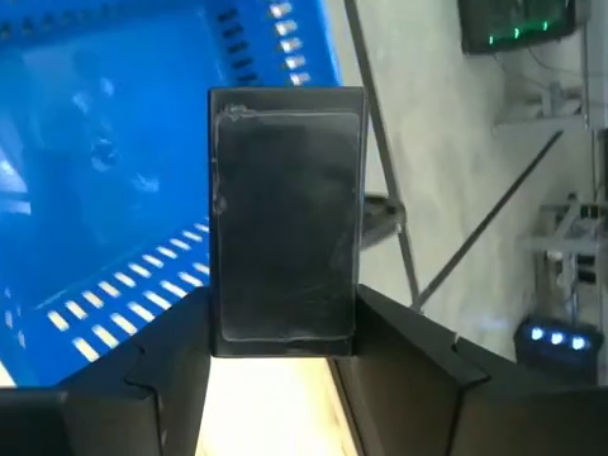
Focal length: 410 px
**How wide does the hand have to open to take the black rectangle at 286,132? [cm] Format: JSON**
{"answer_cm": 3.4}

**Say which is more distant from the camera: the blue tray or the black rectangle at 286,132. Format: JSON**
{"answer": "blue tray"}

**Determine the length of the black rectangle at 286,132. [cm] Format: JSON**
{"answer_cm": 6.0}

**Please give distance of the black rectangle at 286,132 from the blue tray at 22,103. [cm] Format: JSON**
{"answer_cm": 11.1}

